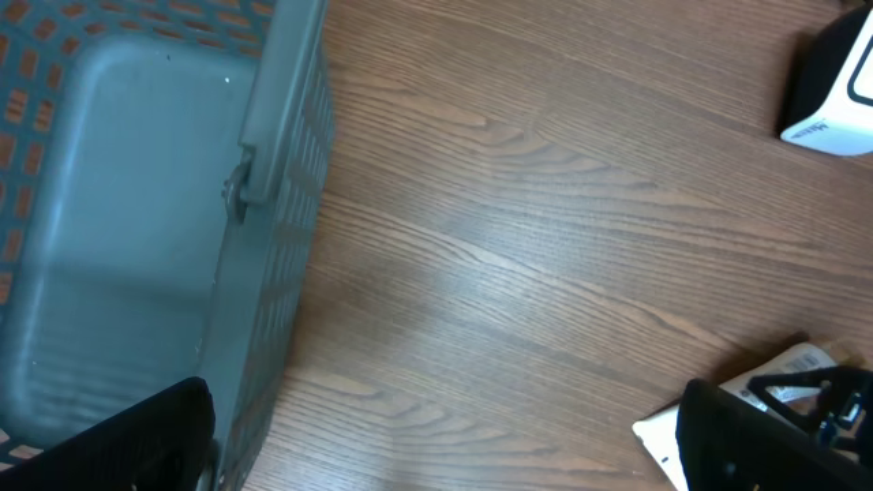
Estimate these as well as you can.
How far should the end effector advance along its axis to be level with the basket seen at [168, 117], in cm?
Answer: About 34.4 centimeters along the axis.
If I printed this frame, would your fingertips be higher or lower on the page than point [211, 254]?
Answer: In the frame, the fingertips appear lower than point [211, 254].
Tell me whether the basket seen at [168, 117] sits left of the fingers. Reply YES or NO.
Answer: YES.
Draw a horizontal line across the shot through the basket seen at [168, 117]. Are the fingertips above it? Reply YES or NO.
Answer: NO.
